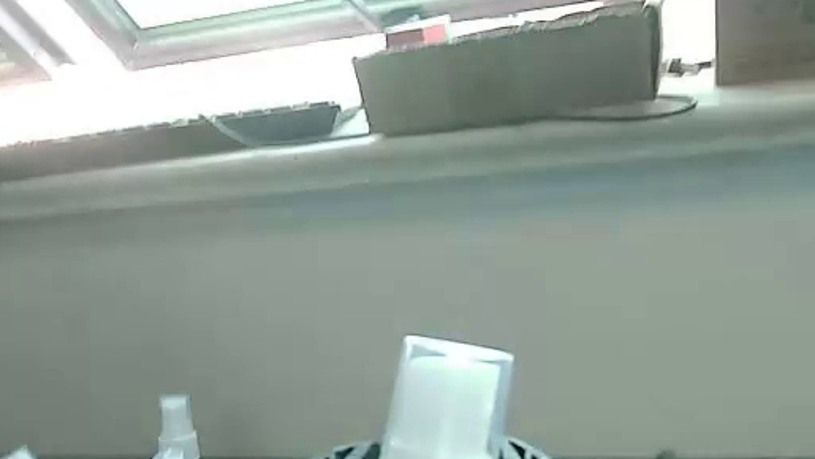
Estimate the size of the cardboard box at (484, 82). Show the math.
Real size ≈ 17.8 cm
Opposite edges: (368, 110), (660, 41)
Size in pixels = √((660 − 368)² + (110 − 41)²) = 300 px
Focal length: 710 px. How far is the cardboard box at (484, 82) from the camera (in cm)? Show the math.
Depth = focal length × real size / size in pixels = 710 × 17.8 / 300 = 42.1 cm
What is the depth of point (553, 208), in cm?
47.4
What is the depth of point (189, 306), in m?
0.569
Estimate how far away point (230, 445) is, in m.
0.617
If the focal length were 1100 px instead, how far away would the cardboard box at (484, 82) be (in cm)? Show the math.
Depth = focal length × real size / size in pixels = 1100 × 17.8 / 300 = 65.3 cm
